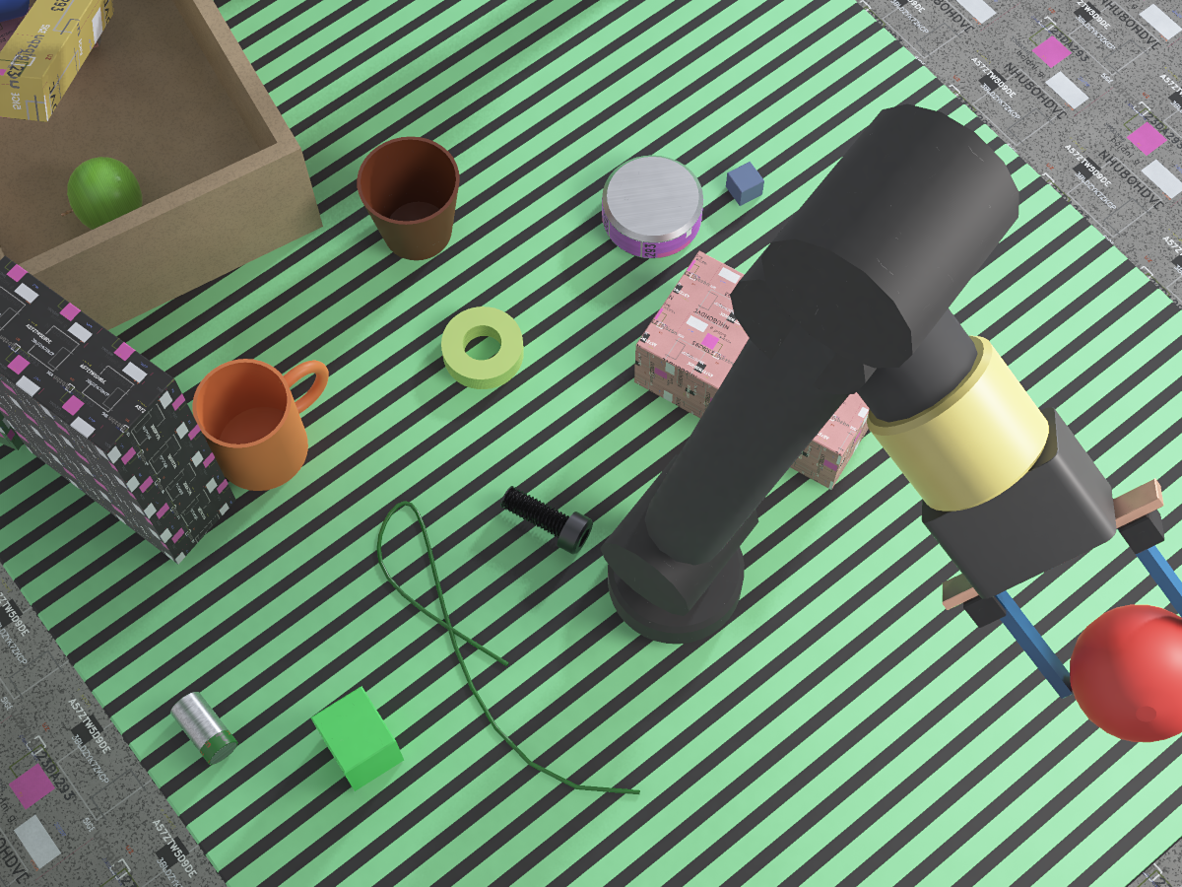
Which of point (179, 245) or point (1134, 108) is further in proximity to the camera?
point (1134, 108)

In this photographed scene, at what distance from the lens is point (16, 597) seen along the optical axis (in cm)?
230.5

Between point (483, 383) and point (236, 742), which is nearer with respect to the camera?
point (236, 742)

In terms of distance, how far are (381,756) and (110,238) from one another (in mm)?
452

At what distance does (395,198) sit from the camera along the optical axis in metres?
1.499

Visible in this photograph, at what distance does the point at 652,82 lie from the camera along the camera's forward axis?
1565mm

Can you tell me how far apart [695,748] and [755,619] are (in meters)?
0.112

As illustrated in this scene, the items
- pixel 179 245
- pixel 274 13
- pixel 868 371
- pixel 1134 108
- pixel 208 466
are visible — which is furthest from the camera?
pixel 1134 108

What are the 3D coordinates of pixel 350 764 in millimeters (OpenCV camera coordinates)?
(-172, 229, 1261)

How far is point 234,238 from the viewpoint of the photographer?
1455 millimetres

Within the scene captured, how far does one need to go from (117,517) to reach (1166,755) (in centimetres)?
82.7

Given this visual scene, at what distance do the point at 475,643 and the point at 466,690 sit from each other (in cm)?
3.7

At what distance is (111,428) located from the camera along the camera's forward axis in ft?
3.902

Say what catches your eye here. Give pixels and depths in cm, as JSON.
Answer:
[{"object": "bolt", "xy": [550, 519], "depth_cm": 137.4}, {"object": "cup", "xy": [411, 194], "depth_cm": 150.4}]

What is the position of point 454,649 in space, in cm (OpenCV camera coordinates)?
(-10.5, 15.8, 135.4)

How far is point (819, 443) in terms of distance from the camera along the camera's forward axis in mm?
1349

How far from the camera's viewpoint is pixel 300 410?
1414 millimetres

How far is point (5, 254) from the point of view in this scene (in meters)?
1.495
